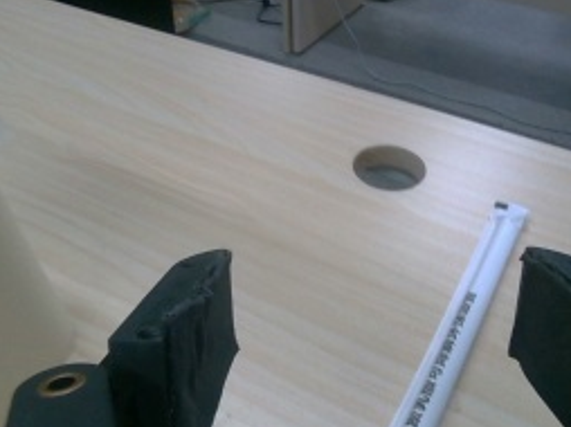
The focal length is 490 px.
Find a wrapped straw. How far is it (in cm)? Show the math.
Location: (455, 347)
Edges: (425, 356), (460, 373)
Apparent size = √((460 − 425)² + (373 − 356)²) = 39 px
True size ≈ 1.7 cm
Depth = focal length × true size ÷ apparent size = 490 × 1.7 ÷ 39 = 21.4 cm
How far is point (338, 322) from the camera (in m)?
0.248
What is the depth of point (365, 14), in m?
1.995
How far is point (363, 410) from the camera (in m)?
0.218
